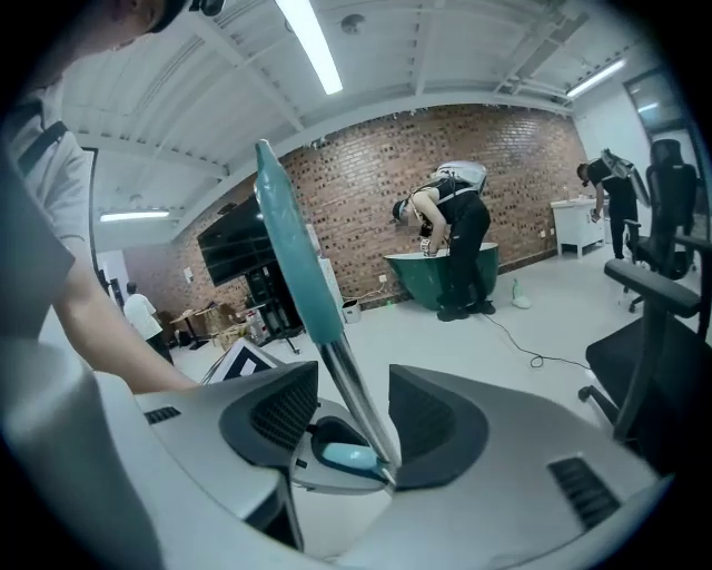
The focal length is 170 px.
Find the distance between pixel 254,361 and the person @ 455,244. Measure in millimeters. Around 1398 mm, point to point.
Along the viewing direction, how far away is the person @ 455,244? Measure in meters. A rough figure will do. It's roughly 1.15 m from the lens.
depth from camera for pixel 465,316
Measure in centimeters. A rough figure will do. Estimated at 134 cm.
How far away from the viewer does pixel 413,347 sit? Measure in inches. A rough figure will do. Maybe 49 in.
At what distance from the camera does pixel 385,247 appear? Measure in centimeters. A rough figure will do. Close to 209 cm.
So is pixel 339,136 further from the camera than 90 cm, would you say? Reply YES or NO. YES
